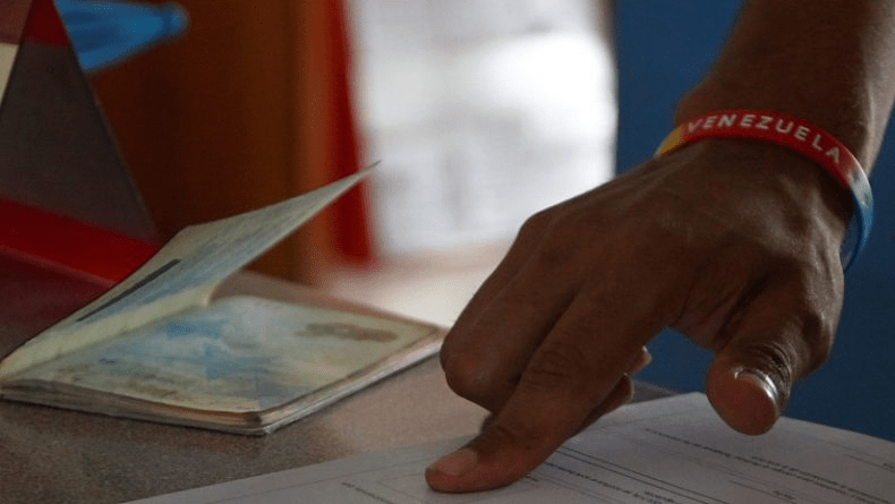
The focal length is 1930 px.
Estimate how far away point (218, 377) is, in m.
0.596
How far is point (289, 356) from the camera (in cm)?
62.3
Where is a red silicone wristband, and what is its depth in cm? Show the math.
Position in the image: (791, 141)
Opposite edges: (693, 118), (872, 195)
Apparent size = √((872 − 693)² + (195 − 118)²) = 195 px
Physical size ≈ 6.0 cm
Distance = focal length × physical size / apparent size = 1930 × 6.0 / 195 = 59.4 cm
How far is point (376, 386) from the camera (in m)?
0.612
